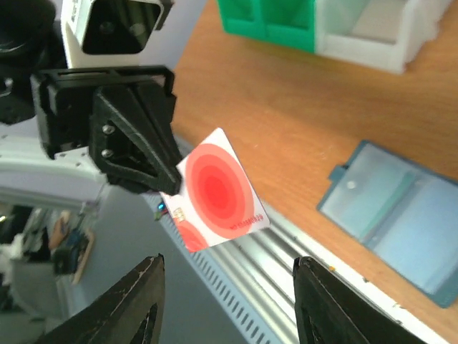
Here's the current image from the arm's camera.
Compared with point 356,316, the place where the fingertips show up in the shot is higher.
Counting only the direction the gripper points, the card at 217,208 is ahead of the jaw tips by 58 mm.
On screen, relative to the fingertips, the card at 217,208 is higher.
